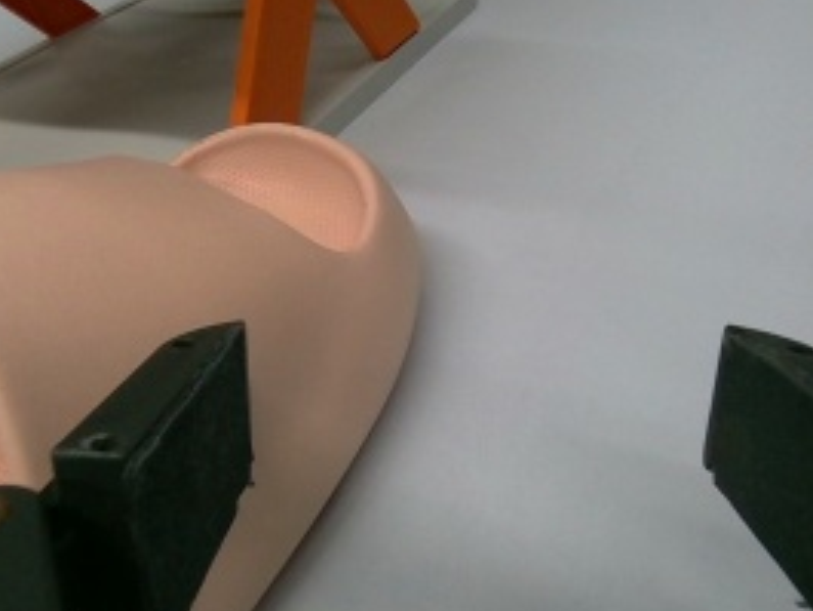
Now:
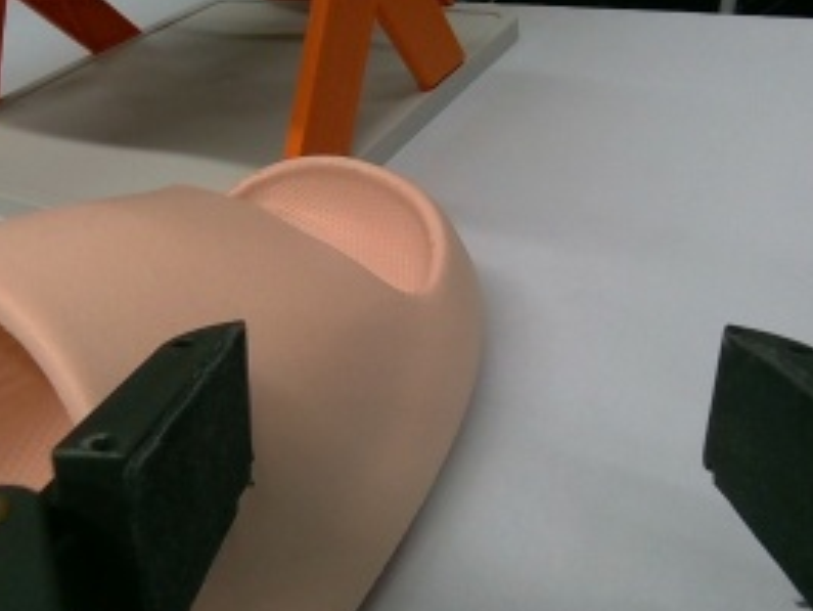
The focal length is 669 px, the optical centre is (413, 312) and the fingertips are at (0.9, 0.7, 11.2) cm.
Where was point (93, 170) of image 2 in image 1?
[48, 152]
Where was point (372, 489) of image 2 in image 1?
[297, 446]
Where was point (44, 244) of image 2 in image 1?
out of view
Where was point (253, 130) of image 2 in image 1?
[210, 106]
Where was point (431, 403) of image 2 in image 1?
[360, 358]
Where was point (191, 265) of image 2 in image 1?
[110, 228]
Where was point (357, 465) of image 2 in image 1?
[281, 421]
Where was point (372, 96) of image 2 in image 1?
[325, 67]
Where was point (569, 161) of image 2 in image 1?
[521, 123]
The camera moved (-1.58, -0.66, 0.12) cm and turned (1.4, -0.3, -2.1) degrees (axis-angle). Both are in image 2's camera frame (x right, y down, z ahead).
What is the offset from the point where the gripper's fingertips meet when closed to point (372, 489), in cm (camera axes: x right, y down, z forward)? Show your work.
In image 1: (297, 446)
Lens distortion: small
Without the rotation = (297, 446) rotated by (-1.4, 0.3, 2.1) degrees = (295, 459)
Disparity in x = 295 - 372 = -77 px
Pixels from centre = 295 - 413 = -118 px
Depth = (focal length * move right - pixels from centre * move ahead) / disparity = (669 * (-1.58) - (-118) * 0.12) / (-77) = (-1057.02 - (-14.16)) / (-77) = -1042.86 / (-77) = 13.5 cm
Right of the camera = (x - centre x) * depth / focal length = (372 - 413) * 13.5 / 669 = -0.8 cm
Down from the camera = (y - centre y) * depth / focal length = (489 - 312) * 13.5 / 669 = 3.6 cm
Offset = (right, down, depth) - fingertips = (-0.8, 3.6, 13.5) - (0.9, 0.7, 11.2) = (-1.7, 2.9, 2.3) cm
Is that point where the fingertips would close? no
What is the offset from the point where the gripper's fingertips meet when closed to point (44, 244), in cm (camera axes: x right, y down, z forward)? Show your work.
In image 1: out of view, so can't triangulate
Depth by eye ≈ 12.0 cm
Right of the camera = (x - centre x) * depth / focal length = (44 - 413) * 12.0 / 669 = -6.6 cm
Down from the camera = (y - centre y) * depth / focal length = (244 - 312) * 12.0 / 669 = -1.2 cm
Offset = (right, down, depth) - fingertips = (-6.6, -1.2, 12.0) - (0.9, 0.7, 11.2) = (-7.5, -1.9, 0.8) cm
Is that point where the fingertips would close? no
